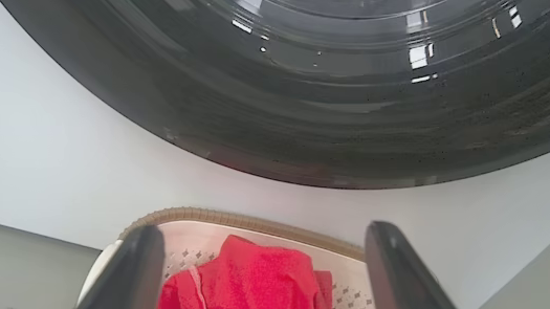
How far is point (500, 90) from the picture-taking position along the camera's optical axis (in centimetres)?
32.7

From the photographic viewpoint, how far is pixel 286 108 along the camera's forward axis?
13.88 inches

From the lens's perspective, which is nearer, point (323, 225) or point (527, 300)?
point (323, 225)

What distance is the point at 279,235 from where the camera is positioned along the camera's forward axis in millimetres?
471

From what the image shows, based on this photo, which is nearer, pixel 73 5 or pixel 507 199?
pixel 73 5

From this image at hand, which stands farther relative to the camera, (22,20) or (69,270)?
(69,270)

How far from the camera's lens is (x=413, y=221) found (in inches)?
18.31

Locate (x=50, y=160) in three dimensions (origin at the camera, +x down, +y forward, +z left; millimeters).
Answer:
(5, 448, 199)

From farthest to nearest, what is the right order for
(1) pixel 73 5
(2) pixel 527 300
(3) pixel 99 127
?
(2) pixel 527 300
(3) pixel 99 127
(1) pixel 73 5

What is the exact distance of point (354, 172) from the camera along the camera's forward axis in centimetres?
37.2

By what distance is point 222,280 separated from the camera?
1.241 feet

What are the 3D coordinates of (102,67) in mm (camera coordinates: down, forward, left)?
(-58, 336, 114)

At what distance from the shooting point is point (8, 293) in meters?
0.484

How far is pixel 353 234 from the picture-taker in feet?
1.585

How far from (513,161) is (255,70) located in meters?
0.189

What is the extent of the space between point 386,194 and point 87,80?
0.853ft

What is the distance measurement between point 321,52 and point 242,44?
0.053 meters

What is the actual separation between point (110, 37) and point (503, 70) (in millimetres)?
249

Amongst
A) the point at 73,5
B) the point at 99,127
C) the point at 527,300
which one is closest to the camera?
the point at 73,5

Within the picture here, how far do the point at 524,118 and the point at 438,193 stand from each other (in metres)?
0.123

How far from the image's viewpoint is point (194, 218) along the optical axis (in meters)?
0.448

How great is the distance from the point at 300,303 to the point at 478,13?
225 millimetres

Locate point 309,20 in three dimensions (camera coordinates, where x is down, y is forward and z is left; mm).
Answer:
(-92, 349, -24)
